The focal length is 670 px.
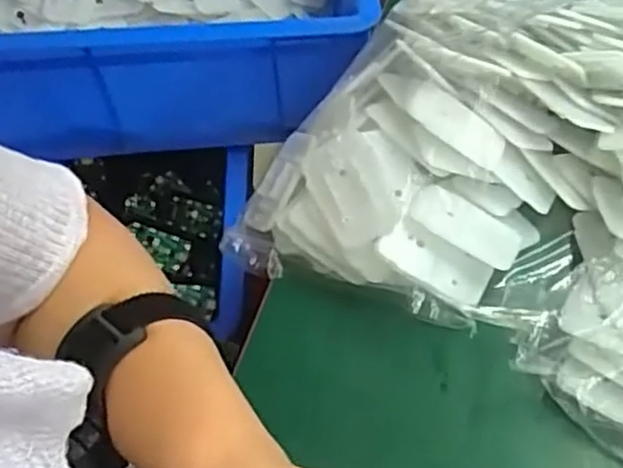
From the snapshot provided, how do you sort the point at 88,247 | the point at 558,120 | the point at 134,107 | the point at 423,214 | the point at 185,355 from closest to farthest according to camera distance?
1. the point at 185,355
2. the point at 88,247
3. the point at 423,214
4. the point at 558,120
5. the point at 134,107

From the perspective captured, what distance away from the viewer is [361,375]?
397mm

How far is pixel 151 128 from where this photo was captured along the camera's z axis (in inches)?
24.05

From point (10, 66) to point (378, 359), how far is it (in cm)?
37.0

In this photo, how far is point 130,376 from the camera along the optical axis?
0.294 metres

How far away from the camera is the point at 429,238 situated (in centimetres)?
39.4

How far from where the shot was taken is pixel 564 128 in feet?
1.432

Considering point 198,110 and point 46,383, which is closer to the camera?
point 46,383

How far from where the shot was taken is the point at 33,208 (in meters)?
0.315

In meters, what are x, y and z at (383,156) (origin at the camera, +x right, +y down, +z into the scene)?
(0.047, -0.049, 0.422)

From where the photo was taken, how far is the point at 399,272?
0.390 metres

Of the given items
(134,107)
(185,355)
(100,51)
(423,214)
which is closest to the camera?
(185,355)

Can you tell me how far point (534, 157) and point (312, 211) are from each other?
0.149 meters

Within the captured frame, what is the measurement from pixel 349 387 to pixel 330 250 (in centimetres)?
8.1

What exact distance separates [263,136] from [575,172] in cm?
30.2

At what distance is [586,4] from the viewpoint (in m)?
0.421

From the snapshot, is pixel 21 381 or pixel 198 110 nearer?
pixel 21 381

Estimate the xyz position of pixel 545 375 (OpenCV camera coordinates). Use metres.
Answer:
(0.126, 0.075, 0.350)

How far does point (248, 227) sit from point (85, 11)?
1.190ft

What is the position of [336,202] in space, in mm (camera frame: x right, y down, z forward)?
(17, -20, 407)

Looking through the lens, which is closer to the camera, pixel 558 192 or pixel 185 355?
pixel 185 355

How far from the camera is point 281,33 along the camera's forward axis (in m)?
0.525

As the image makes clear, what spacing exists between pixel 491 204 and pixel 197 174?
370 mm
